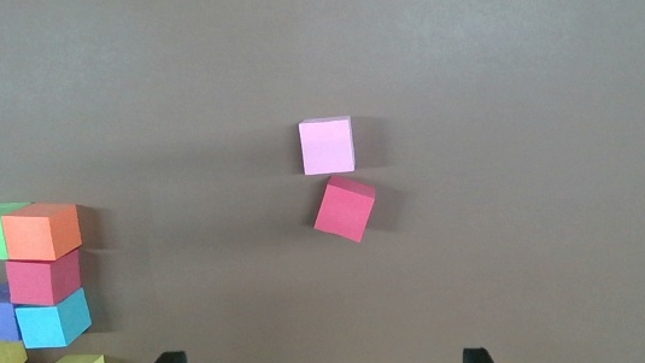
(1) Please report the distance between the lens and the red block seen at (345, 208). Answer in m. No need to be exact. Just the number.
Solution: 0.57
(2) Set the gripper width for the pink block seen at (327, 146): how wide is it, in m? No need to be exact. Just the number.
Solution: 0.06
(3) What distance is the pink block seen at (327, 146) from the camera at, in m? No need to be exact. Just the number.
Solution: 0.55
